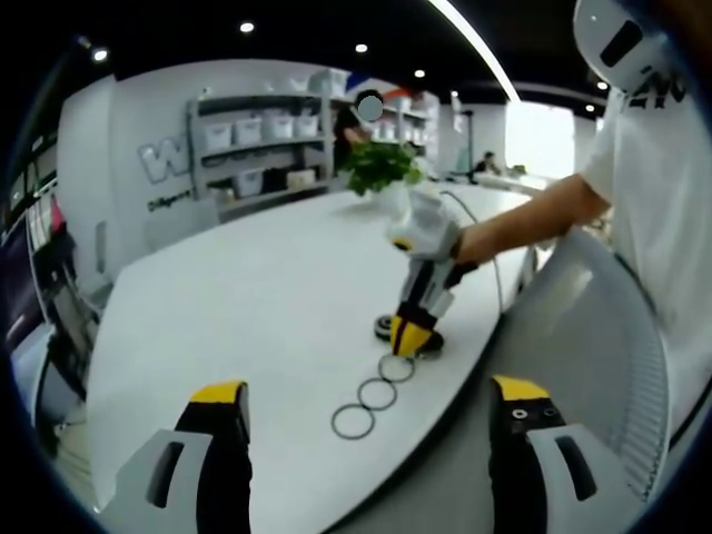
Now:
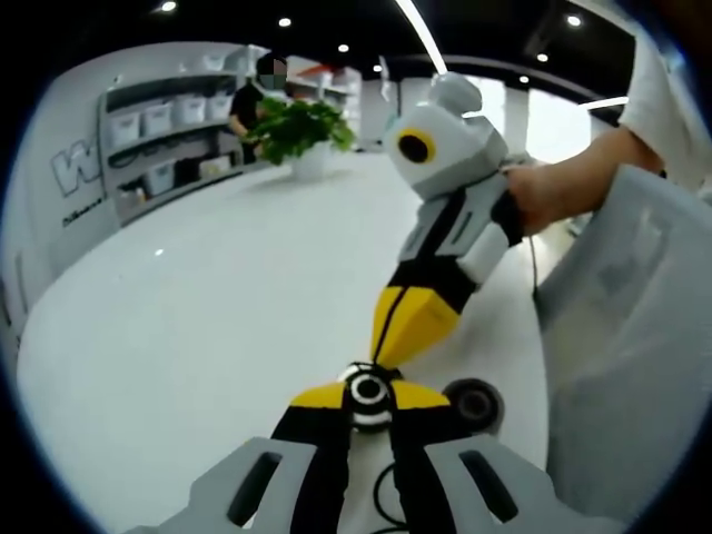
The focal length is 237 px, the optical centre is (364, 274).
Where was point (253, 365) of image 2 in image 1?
[341, 314]
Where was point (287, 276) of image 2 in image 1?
[363, 279]
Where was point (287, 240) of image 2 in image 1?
[365, 258]
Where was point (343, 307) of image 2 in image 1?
[389, 297]
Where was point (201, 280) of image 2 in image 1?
[311, 274]
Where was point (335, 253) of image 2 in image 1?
[393, 270]
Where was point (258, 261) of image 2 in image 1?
[347, 269]
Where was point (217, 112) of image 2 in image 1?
[304, 130]
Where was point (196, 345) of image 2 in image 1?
[310, 304]
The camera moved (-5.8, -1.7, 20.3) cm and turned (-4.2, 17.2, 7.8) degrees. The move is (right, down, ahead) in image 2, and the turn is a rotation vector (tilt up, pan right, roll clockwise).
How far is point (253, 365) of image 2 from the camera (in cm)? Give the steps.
In image 1: (341, 314)
Lens distortion: too large to triangulate
Depth ~ 15.3 cm
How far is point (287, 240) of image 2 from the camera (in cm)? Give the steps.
In image 1: (365, 258)
Lens distortion: small
With the camera's turn undone = (365, 258) rotated by (4.2, -17.2, -7.8) degrees = (288, 244)
Shift in y = 244 - 240 = 4 px, too small to triangulate
Depth ~ 33.1 cm
